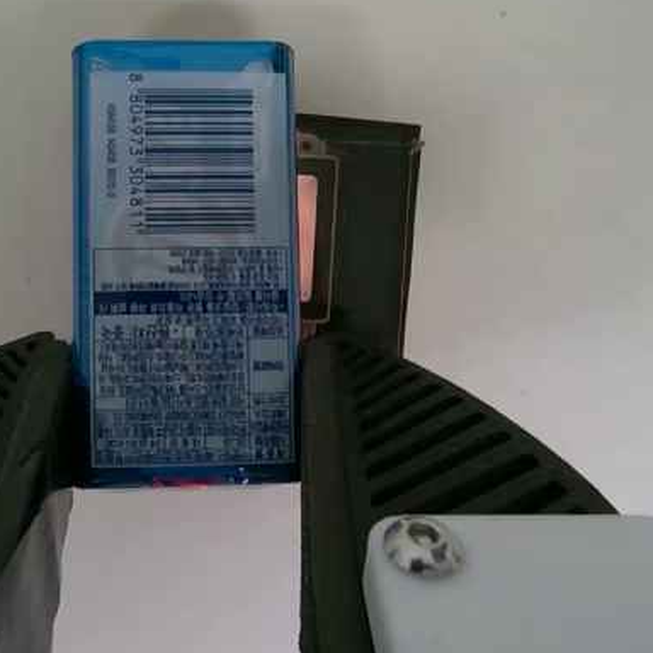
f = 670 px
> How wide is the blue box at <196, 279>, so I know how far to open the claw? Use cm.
3.9
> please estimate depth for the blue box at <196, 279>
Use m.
0.116
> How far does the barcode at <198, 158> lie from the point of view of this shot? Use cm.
11.5
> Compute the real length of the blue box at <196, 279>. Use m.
0.077
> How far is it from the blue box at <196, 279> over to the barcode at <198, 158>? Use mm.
21
